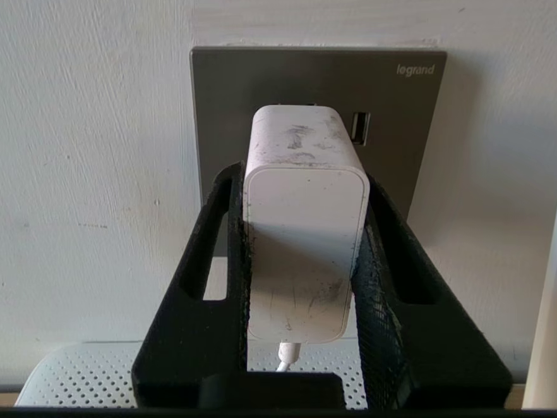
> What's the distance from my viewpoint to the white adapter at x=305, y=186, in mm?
93
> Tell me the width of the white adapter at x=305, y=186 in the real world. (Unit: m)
0.028
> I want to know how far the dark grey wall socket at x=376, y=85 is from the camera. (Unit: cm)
14.9
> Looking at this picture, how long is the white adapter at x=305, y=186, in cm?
6.8
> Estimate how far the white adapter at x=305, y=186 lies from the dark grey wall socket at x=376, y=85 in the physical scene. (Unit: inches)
3.0
